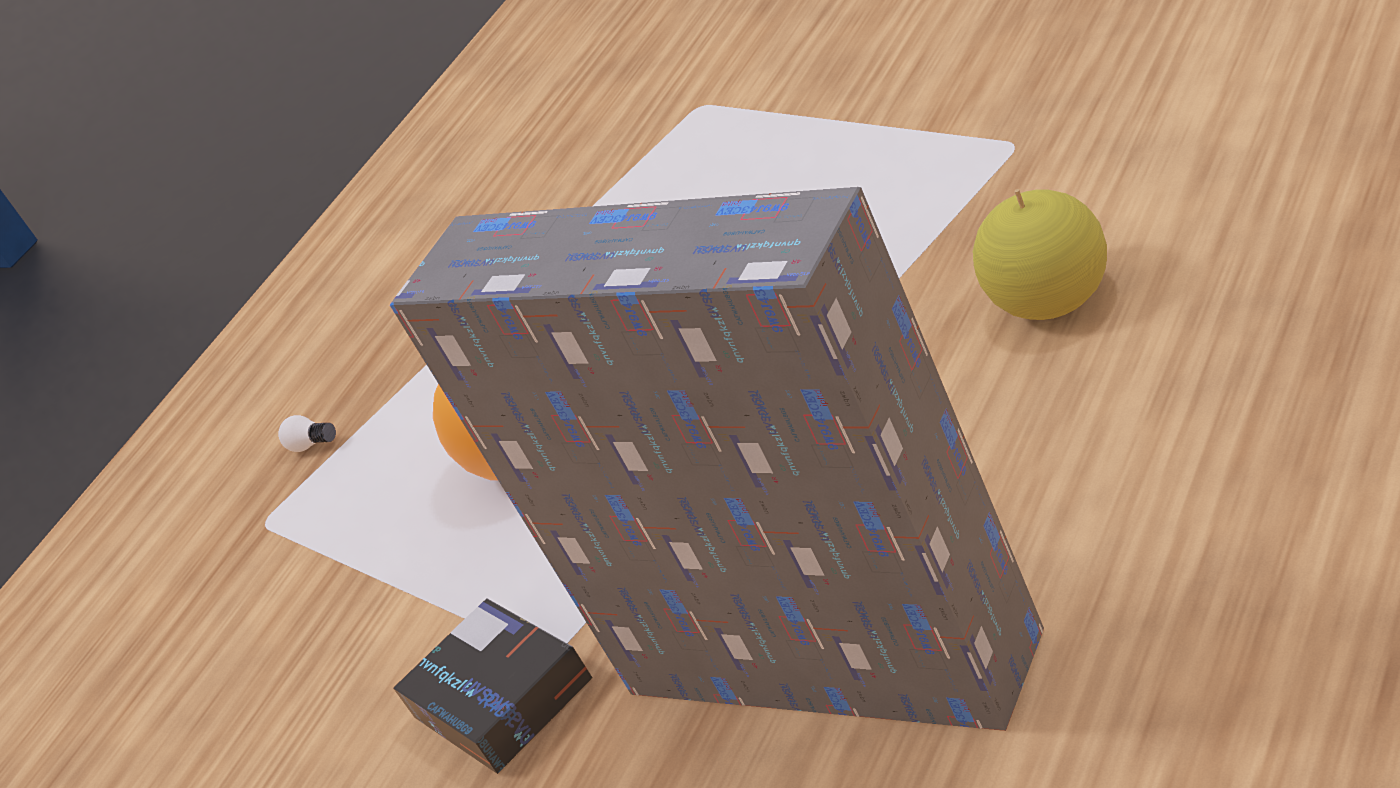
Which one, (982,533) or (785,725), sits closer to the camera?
(982,533)

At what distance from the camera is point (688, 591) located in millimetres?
801

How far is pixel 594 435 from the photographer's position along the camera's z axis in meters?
0.750

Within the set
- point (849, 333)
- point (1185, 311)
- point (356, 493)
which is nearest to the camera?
point (849, 333)

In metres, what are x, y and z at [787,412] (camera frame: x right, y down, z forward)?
(0.032, 0.007, 0.693)

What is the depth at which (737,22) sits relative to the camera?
53.38 inches

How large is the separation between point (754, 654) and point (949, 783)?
100 millimetres

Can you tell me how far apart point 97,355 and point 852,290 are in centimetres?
269.0

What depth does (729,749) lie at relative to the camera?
0.831m

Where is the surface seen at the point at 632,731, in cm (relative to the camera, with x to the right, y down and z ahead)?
(-3.0, 15.2, 86.2)

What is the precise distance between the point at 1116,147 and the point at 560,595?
15.61 inches

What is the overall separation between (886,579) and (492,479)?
1.113 ft

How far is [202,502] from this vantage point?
45.30 inches

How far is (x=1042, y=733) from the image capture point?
77.1cm

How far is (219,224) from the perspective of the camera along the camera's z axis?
3.348m

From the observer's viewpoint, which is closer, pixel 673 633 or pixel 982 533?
pixel 982 533

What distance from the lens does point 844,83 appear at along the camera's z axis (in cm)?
123.1
